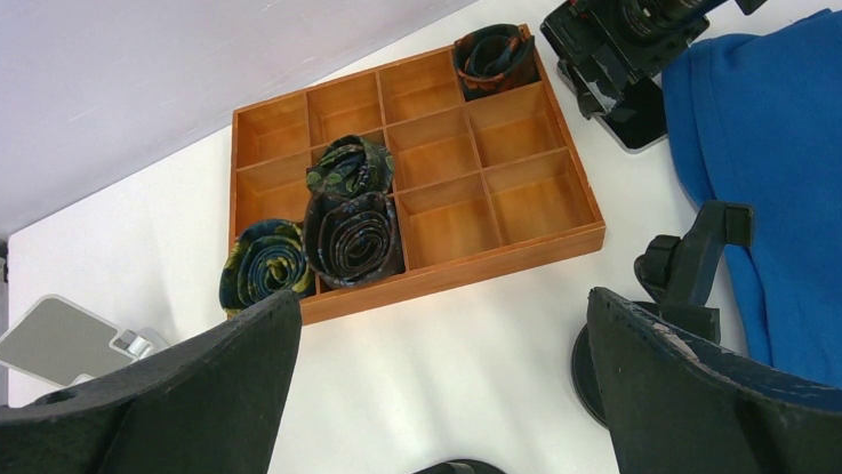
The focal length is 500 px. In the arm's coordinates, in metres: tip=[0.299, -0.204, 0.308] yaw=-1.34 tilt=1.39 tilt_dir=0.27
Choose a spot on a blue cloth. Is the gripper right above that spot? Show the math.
Blue cloth: at (795, 103)
Going straight down, the gripper lands at: (515, 430)
Gap right in the image ≈ 0.270 m
Gap up in the image ≈ 0.259 m
Image right, in the arm's axes = (cos(yaw), sin(yaw)) = (cos(-1.34), sin(-1.34)) = (0.229, -0.973)
Image up, in the arm's axes = (-sin(yaw), cos(yaw)) = (0.973, 0.229)
Move = gap right * image right + gap up * image up = 0.270 * (0.229, -0.973) + 0.259 * (0.973, 0.229) = (0.314, -0.203) m
Target = tip + move = (0.299, -0.204) + (0.314, -0.203) = (0.613, -0.407) m
Length of the move = sqrt(0.314^2 + (-0.203)^2) = 0.374 m
Lined up (within 0.02 m)? 0.374 >= 0.02, so no
